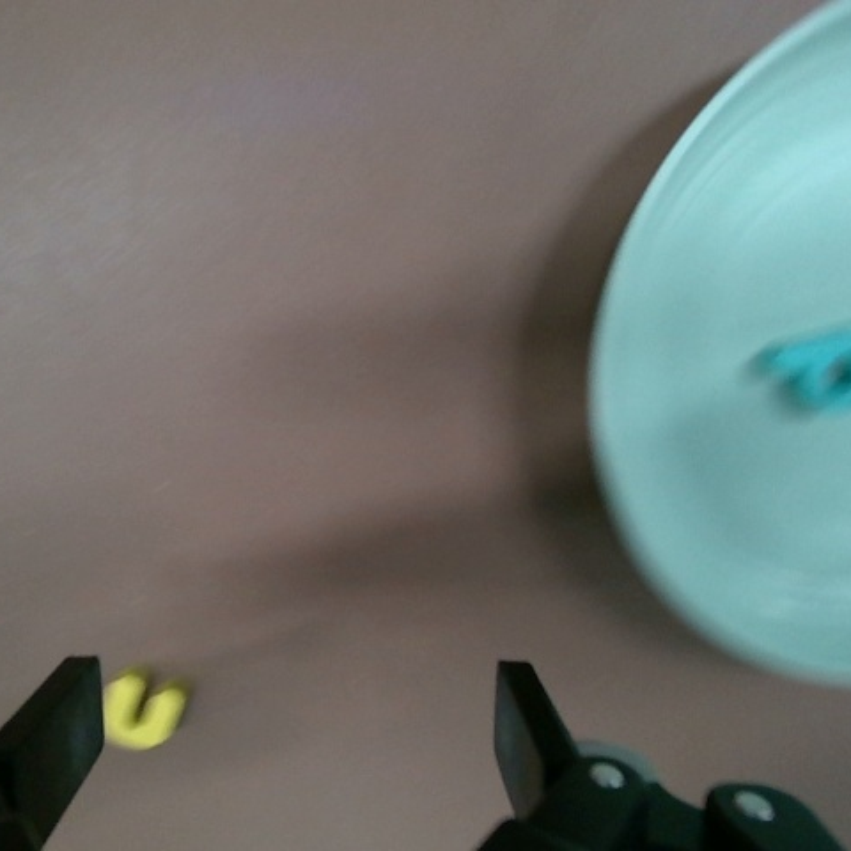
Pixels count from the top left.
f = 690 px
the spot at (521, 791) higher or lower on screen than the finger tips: lower
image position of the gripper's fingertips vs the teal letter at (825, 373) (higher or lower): lower
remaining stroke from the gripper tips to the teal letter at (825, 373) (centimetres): 4.9
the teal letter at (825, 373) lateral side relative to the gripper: right
